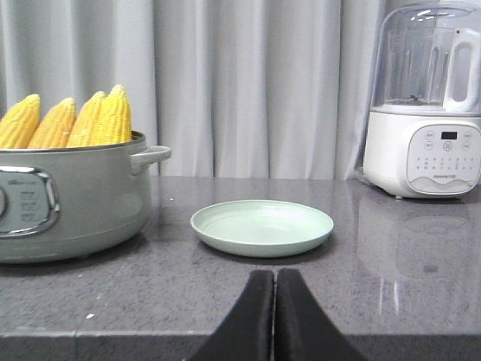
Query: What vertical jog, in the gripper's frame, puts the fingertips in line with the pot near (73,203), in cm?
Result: down 10.6
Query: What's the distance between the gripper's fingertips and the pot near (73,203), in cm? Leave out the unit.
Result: 41.3
